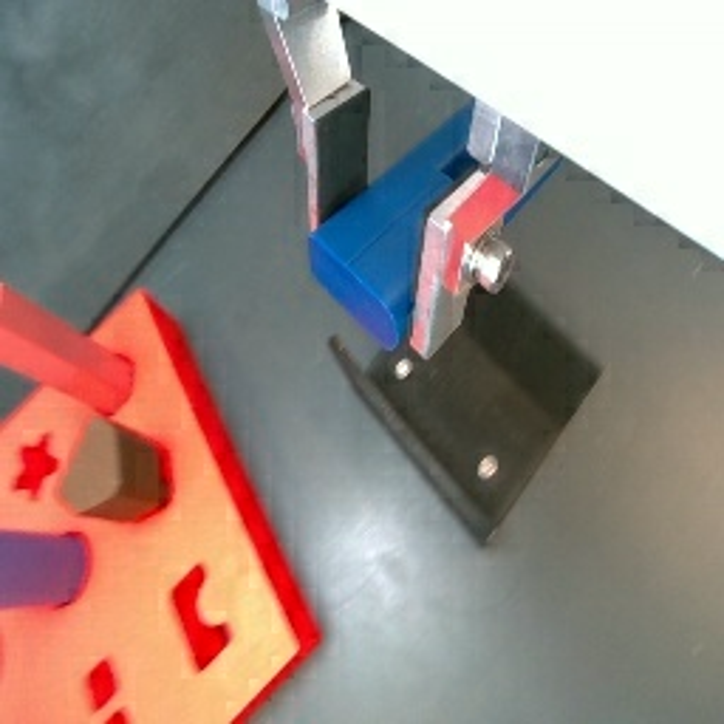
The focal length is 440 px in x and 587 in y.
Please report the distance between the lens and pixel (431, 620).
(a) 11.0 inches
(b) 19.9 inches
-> a
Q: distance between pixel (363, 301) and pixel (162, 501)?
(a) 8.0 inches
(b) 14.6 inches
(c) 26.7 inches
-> a
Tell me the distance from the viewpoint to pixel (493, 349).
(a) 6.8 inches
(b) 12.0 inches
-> b
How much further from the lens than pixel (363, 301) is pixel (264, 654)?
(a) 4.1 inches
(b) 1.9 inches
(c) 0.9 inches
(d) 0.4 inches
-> a
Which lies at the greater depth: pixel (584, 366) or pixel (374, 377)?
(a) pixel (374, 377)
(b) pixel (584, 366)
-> a
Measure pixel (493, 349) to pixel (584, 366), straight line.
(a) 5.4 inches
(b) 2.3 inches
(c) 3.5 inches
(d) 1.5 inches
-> b
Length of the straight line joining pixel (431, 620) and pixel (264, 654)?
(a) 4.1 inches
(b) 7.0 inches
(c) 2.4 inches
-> a
